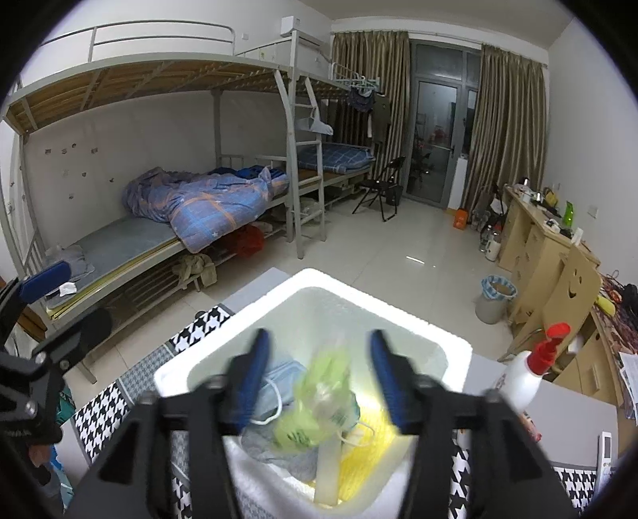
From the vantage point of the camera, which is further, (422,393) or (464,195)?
(464,195)

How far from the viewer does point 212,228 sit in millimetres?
1173

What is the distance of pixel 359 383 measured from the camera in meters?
0.24

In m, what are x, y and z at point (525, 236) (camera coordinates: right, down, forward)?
(1.925, -0.337, 1.659)

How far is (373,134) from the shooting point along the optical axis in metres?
2.85

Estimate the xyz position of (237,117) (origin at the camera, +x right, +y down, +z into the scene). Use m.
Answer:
(-0.881, -1.661, 2.142)

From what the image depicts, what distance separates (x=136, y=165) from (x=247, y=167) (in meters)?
1.13

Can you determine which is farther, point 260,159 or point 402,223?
point 402,223

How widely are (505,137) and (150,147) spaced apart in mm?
4012

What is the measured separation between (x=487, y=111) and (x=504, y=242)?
72.35 inches

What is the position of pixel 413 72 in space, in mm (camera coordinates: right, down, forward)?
(1363, -2904, 2459)

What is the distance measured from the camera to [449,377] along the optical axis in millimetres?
141

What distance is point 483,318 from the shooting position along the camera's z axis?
139.8 cm

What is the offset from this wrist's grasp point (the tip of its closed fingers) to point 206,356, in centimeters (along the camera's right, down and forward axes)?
(-8.0, 2.3, 2.3)

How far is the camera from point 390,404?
0.07 metres

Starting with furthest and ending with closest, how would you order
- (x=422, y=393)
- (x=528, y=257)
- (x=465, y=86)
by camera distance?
(x=465, y=86) → (x=528, y=257) → (x=422, y=393)

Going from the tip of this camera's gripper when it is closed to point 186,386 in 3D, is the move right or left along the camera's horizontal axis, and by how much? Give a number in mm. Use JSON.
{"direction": "left", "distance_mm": 87}

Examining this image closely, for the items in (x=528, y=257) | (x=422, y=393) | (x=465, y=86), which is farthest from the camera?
(x=465, y=86)

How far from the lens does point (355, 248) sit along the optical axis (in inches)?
83.95

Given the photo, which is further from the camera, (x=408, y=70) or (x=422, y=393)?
(x=408, y=70)

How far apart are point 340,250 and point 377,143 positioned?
2086 millimetres

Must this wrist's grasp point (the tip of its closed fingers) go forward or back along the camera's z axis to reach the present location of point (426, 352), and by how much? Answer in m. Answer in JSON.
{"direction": "forward", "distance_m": 0.045}

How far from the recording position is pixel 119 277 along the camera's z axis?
920mm

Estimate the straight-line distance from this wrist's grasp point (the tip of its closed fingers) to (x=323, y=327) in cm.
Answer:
11.1

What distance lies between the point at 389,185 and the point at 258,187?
1.91 metres

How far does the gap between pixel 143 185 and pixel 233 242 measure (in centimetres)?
87.4

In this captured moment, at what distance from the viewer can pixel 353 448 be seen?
0.20 metres
